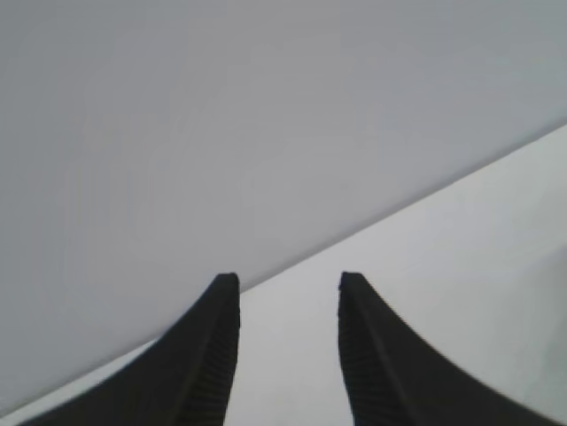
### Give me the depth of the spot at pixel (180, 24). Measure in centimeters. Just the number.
40.8

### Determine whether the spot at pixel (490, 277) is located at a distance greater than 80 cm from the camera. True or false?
false

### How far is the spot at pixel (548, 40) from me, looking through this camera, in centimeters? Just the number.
52.0

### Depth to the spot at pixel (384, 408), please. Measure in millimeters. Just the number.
71

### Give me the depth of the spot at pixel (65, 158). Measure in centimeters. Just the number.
41.0

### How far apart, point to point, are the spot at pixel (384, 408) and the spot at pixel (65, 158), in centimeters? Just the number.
40.6

